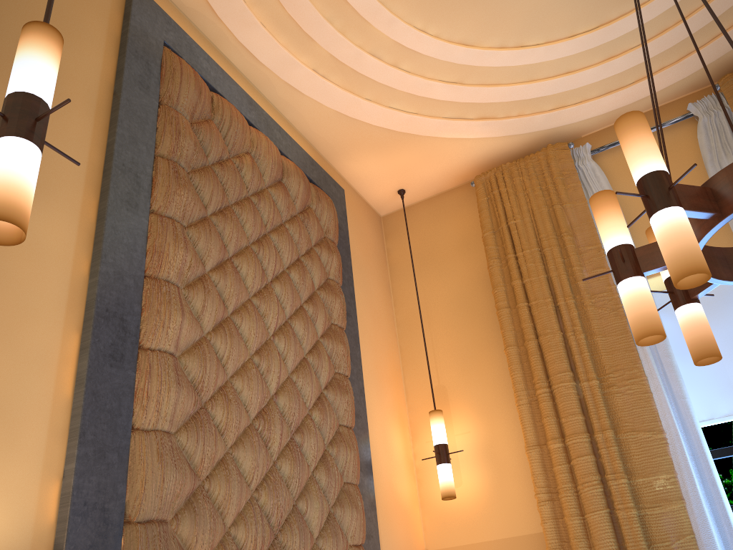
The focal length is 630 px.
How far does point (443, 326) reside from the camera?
174 inches

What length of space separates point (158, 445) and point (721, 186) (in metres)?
1.87

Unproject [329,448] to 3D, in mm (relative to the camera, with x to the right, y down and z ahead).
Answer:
(-181, 787, 3118)

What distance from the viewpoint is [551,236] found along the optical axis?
4.08 metres

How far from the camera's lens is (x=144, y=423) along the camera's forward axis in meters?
2.12

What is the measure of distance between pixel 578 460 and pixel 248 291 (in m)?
1.99

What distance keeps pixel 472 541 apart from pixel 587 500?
78cm

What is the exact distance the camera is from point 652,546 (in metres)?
3.19

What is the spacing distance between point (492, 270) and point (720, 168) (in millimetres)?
1479

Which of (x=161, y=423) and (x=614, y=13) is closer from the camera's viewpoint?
(x=161, y=423)

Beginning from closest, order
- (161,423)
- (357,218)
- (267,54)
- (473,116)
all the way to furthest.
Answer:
(161,423) < (267,54) < (473,116) < (357,218)

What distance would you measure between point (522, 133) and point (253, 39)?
1.93m

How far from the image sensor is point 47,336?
197cm

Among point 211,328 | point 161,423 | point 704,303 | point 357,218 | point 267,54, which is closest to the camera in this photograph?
point 161,423

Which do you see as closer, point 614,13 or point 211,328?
point 211,328

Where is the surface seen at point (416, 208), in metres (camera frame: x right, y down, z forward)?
(0.39, -0.62, 4.95)

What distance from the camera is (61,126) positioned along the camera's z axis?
2.30 meters

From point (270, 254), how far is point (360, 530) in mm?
1416

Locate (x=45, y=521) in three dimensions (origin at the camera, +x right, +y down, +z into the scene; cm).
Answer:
(-90, 65, 178)

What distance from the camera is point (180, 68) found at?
9.69ft

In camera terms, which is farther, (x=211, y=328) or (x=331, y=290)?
(x=331, y=290)

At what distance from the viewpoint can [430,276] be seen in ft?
15.2

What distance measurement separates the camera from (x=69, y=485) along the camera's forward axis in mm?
1831
